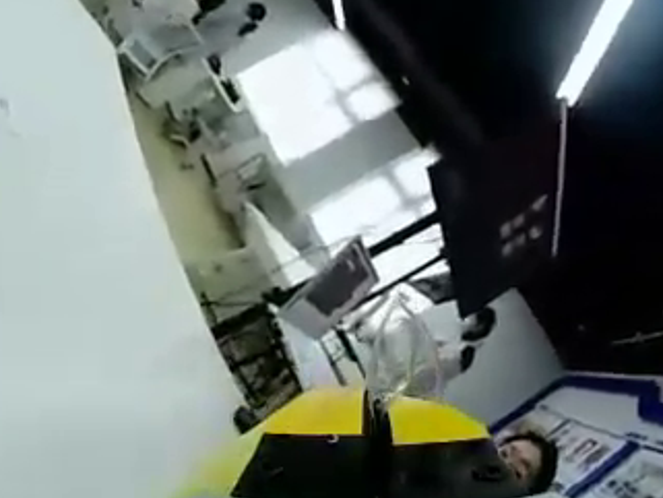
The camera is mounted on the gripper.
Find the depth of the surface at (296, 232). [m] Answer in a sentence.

The z-distance from the camera to the surface at (296, 232) is 4.91 meters.

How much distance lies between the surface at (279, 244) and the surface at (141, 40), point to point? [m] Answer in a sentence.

The surface at (141, 40) lies at a distance from the surface at (279, 244) of about 1.67 meters.

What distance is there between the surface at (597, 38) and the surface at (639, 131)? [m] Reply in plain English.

Straight-line distance, the surface at (597, 38) to the surface at (639, 131): 0.84 meters.

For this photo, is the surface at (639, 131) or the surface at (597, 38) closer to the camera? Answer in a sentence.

Of the two, the surface at (639, 131) and the surface at (597, 38), the one nearest the camera is the surface at (597, 38).

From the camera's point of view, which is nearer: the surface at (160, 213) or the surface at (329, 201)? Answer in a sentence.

Looking at the surface at (160, 213) and the surface at (329, 201), what sits nearer the lens is the surface at (160, 213).

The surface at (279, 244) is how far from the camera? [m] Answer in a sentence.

From where the picture was taken, the surface at (279, 244) is about 2.47 meters away.

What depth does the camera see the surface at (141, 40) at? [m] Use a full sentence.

The distance between the camera and the surface at (141, 40) comes out to 2.49 meters.

